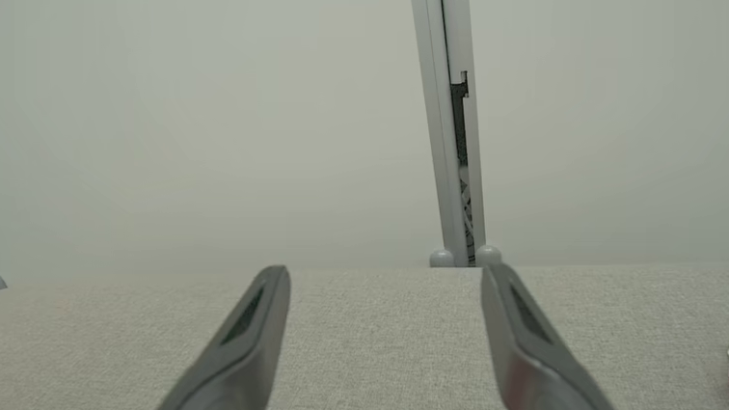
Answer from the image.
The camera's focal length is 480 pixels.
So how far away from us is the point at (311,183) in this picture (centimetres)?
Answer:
74.9 centimetres.
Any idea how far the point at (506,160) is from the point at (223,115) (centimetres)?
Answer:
43.1 centimetres.
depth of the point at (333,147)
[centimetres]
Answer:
71.7 centimetres.
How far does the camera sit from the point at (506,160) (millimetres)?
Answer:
671 millimetres.
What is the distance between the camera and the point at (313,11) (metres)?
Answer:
0.644 metres.
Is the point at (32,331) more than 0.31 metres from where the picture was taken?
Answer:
Yes.
